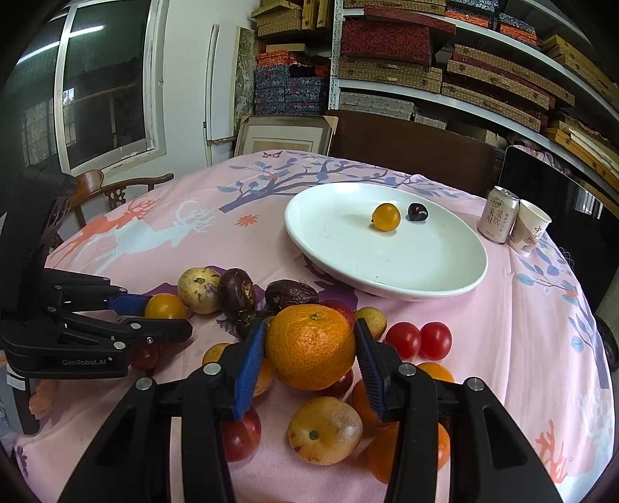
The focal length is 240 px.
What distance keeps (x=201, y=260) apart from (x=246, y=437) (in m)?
0.204

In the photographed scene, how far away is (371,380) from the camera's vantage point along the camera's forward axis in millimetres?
78

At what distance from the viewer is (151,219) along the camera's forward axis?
304 millimetres

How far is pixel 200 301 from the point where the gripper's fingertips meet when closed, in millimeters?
99

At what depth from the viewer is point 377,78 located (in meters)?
0.872

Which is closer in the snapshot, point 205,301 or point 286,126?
point 205,301

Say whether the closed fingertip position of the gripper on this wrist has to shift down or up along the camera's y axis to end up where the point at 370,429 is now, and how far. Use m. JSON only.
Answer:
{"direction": "down", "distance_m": 0.069}

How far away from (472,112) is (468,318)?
3.640ft

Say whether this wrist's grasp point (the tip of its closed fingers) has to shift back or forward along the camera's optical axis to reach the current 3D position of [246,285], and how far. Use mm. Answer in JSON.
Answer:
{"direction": "forward", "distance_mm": 59}

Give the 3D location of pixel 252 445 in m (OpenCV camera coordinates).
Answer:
(-0.030, 0.093, 0.094)

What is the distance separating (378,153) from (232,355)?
3.963ft

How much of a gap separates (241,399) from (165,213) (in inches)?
13.76

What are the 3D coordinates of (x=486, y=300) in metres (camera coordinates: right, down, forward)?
(0.201, 0.041, 0.217)

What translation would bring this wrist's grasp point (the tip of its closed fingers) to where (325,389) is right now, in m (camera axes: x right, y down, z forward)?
(0.008, 0.041, 0.004)

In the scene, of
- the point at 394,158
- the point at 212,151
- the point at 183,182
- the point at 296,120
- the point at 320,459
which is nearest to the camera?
the point at 320,459

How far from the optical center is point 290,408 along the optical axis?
135 millimetres

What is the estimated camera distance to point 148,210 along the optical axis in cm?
32.8

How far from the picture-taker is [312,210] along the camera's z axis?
320 mm

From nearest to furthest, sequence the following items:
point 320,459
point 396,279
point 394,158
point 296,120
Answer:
point 320,459 → point 396,279 → point 394,158 → point 296,120

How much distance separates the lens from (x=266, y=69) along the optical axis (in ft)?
3.826

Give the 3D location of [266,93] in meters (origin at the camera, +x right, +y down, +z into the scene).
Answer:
(-0.295, -1.136, 1.267)

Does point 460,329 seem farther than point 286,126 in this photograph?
No

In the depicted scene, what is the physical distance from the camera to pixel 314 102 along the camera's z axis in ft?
3.846

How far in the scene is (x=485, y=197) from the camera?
2.901 feet

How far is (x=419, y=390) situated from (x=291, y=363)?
0.058 m

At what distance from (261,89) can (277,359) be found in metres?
1.711

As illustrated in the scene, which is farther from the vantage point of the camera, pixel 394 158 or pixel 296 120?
pixel 296 120
